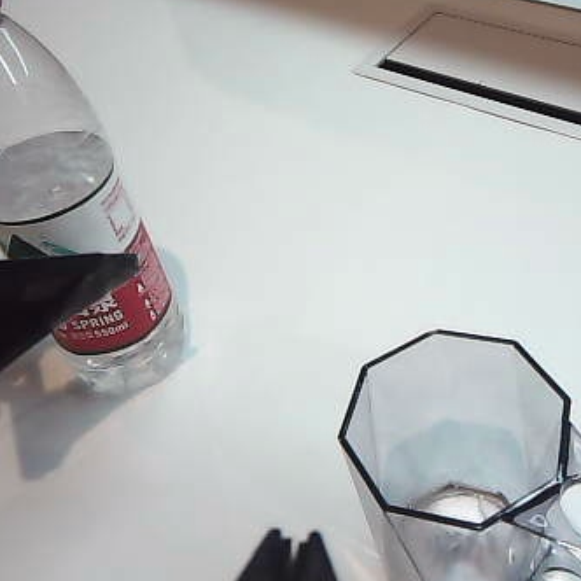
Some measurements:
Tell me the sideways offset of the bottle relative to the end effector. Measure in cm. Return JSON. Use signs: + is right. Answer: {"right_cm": -14.3}
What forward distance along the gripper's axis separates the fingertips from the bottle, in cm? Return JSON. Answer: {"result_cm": 24.3}
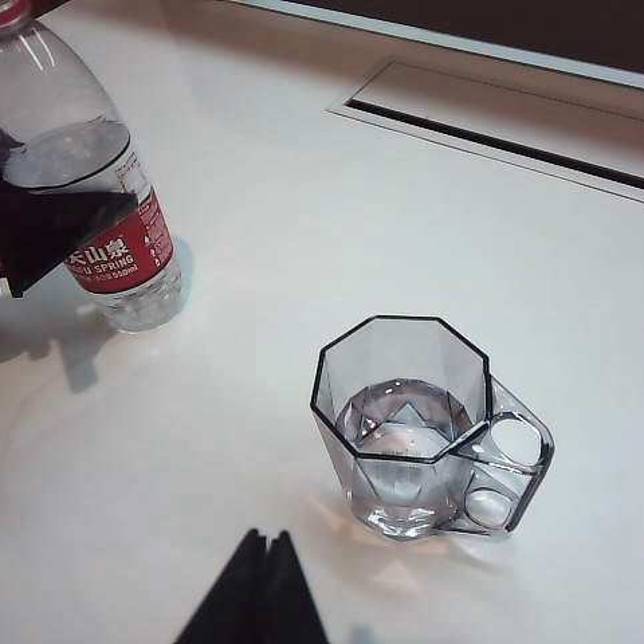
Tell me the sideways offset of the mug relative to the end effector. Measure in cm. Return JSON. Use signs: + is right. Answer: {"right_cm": 5.0}
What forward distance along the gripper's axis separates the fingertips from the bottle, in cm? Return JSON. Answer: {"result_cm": 26.1}
